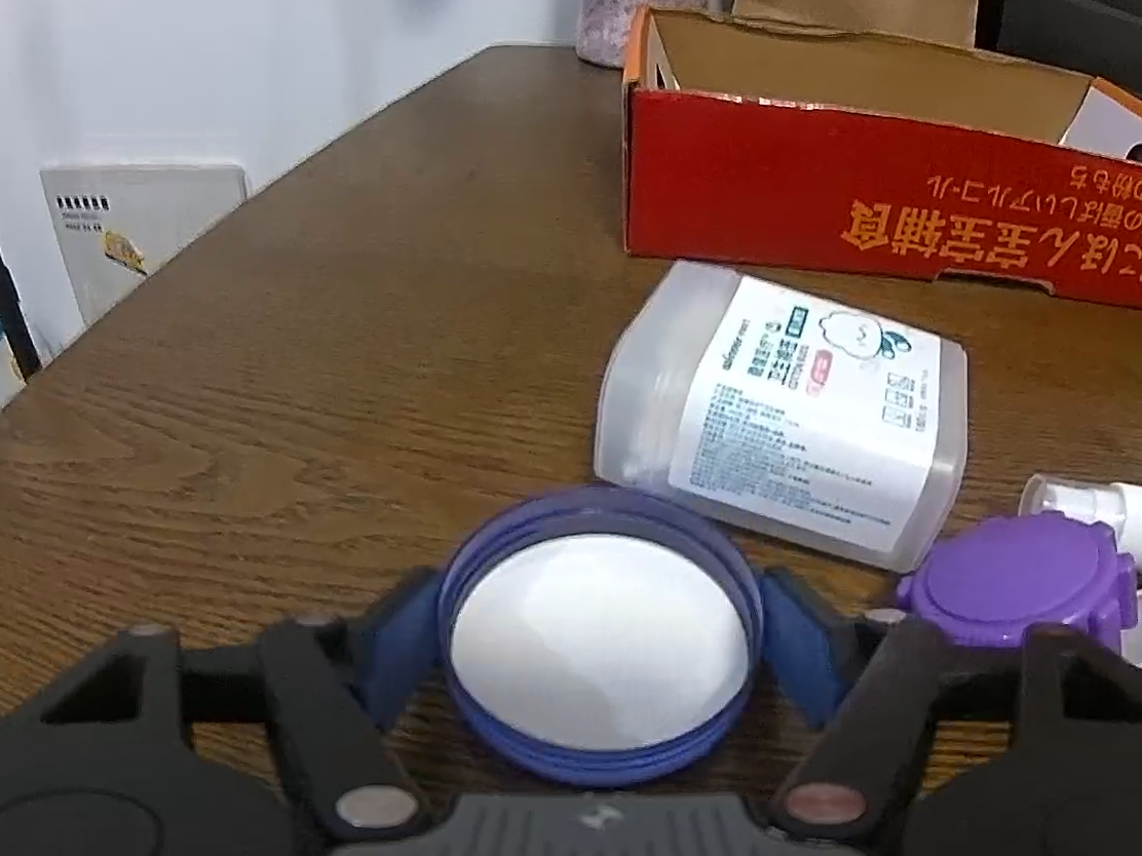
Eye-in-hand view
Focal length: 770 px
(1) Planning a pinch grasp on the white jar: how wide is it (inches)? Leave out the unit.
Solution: 3.2
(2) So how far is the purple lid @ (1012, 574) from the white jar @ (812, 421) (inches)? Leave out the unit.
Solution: 2.1
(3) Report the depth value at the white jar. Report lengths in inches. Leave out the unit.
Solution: 6.2
